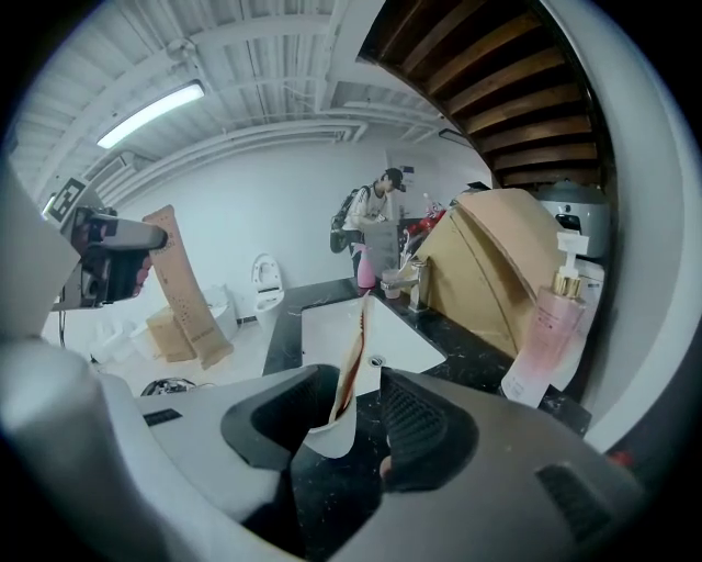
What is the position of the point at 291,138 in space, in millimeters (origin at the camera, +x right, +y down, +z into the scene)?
(-813, -2015, 1764)

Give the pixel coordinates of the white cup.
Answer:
(332, 430)

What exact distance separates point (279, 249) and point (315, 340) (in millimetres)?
2154

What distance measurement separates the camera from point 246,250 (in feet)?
6.987

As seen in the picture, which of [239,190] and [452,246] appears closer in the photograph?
[452,246]

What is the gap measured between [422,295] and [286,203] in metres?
2.332

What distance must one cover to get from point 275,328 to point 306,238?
2.055m

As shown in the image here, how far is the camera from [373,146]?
2.233 m

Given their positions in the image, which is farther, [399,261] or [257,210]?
[257,210]

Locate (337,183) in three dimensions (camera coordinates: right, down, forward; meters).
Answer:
(-0.196, -1.525, 2.256)

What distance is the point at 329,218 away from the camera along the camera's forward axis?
7.754ft

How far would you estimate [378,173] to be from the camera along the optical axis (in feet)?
7.828

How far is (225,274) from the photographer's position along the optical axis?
2.109 m

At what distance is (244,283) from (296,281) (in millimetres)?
805

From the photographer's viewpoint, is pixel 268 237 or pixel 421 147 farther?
pixel 421 147

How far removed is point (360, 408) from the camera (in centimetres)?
23.0

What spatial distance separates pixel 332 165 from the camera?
2161mm

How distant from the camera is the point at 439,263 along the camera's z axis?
418mm
